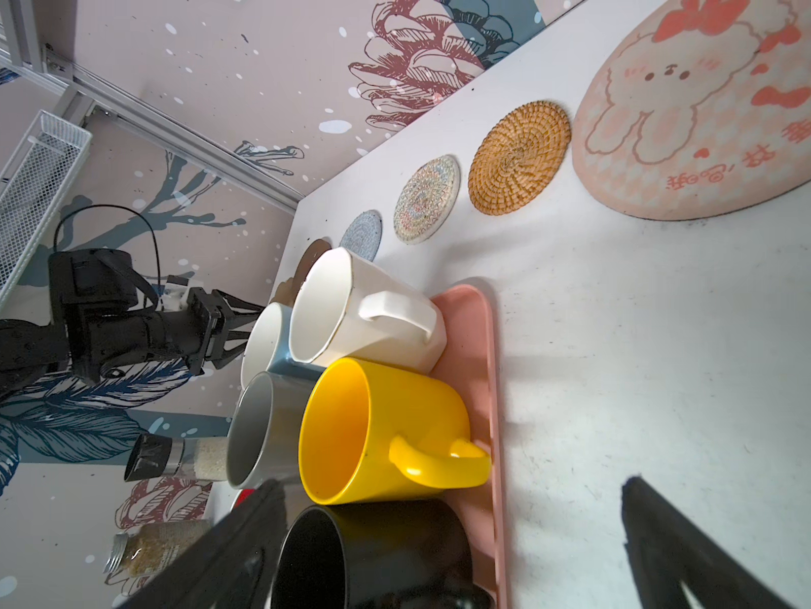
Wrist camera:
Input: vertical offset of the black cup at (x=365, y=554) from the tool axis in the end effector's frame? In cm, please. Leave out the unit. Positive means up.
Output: -10.5
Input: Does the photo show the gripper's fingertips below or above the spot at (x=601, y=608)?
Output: Above.
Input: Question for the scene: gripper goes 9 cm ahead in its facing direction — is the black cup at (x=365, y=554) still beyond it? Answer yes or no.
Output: No.
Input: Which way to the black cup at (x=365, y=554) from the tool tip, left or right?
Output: left
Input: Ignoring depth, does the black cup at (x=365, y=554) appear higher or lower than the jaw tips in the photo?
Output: Lower.
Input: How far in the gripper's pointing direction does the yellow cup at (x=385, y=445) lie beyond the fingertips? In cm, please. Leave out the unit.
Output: 7.5
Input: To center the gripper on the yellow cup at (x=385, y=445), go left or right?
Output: left
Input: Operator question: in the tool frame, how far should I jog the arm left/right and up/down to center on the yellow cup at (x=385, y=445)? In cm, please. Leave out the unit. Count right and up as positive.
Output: [-3.6, -6.7]
